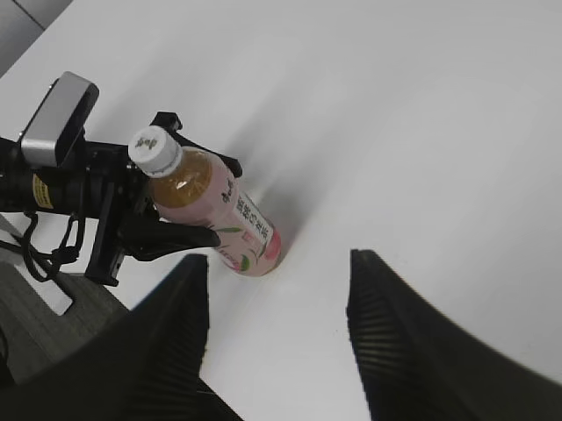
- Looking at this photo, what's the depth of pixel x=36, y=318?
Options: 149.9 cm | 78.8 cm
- 149.9 cm
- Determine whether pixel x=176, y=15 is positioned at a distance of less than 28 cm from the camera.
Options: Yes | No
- No
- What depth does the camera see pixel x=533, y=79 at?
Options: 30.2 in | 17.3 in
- 17.3 in
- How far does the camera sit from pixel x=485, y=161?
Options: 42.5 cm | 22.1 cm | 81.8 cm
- 42.5 cm
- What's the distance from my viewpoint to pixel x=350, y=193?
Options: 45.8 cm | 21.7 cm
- 45.8 cm
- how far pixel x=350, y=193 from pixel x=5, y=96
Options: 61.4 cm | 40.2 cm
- 61.4 cm
